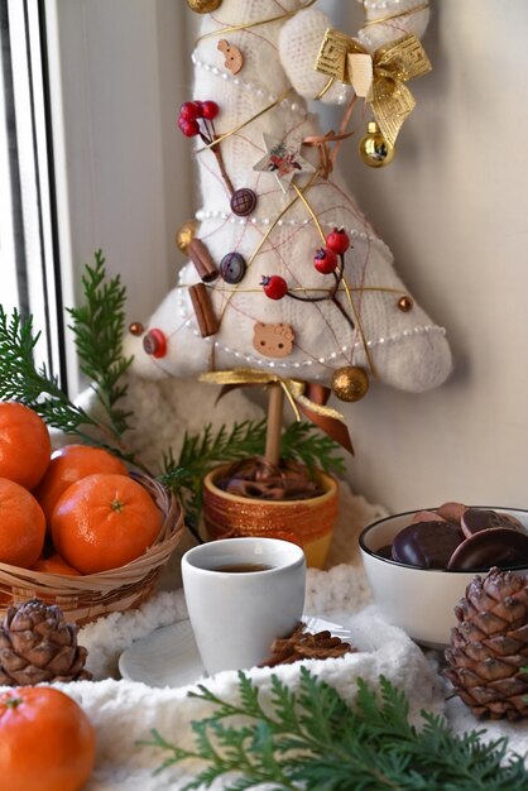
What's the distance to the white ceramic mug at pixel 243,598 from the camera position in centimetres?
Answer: The camera is 78.7 cm from the white ceramic mug at pixel 243,598.
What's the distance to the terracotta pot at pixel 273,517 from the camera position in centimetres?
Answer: The camera is 93.1 cm from the terracotta pot at pixel 273,517.
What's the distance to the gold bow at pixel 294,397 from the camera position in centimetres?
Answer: The camera is 94.1 cm from the gold bow at pixel 294,397.
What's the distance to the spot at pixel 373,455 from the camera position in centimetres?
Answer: The camera is 101.6 cm from the spot at pixel 373,455.
